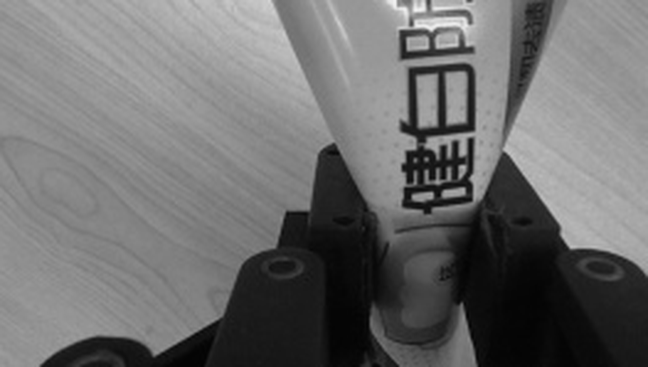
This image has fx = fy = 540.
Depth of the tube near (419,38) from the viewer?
0.067 meters
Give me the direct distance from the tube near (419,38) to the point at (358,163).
0.020 meters
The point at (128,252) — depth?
0.209 meters
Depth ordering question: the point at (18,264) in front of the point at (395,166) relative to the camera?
no
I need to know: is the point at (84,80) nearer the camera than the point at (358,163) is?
no
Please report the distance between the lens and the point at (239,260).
0.208 meters
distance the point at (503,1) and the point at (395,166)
0.026 meters
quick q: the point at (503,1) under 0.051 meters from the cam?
no
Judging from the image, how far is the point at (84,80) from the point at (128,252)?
0.067 meters
